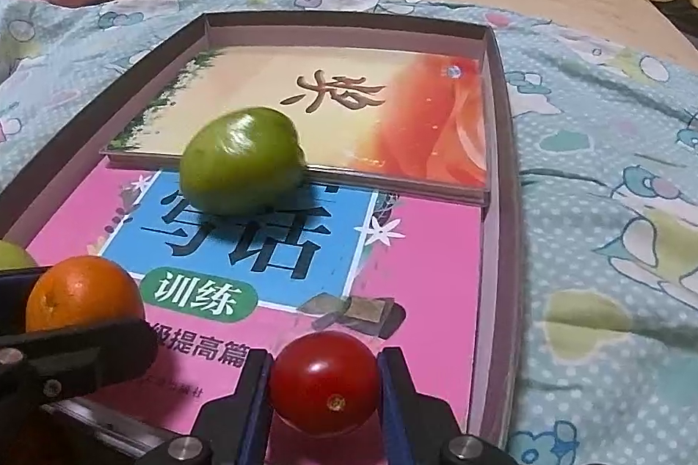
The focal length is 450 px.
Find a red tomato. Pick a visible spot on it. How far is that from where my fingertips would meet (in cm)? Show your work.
Where the fingertips would meet: pixel (331, 370), depth ≈ 12.9 cm
Red tomato: pixel (322, 382), depth ≈ 10.1 cm
Forward = object depth - fingertip depth = 10.1 - 12.9 = -2.8 cm
Right of the fingertips ≈ -0.2 cm
Down from the fingertips ≈ -0.5 cm
Straight-line distance = √(forward² + right² + down²) = √((-2.8)² + (-0.2)² + (-0.5)²) = 2.9 cm
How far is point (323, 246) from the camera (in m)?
0.183
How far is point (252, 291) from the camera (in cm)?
16.9
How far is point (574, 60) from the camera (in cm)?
29.5
